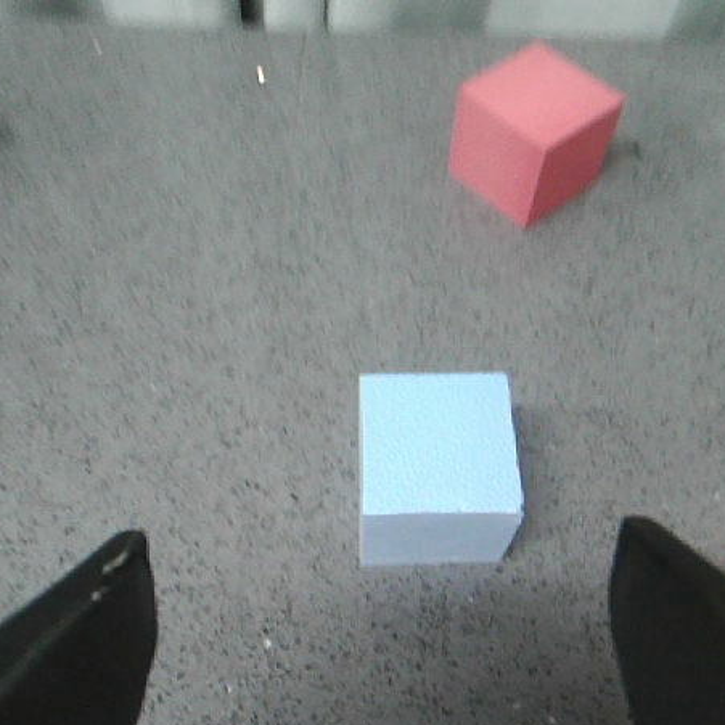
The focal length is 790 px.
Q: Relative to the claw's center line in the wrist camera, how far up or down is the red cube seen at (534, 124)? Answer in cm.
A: 5 centimeters up
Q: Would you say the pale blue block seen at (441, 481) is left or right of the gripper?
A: right
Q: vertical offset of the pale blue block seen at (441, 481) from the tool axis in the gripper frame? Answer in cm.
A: 7 centimeters down
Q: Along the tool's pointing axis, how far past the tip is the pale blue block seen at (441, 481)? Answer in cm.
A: approx. 16 centimeters
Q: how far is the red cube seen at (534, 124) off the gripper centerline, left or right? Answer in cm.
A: 7 centimeters right
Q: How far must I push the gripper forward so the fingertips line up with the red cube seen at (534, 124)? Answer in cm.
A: approx. 31 centimeters
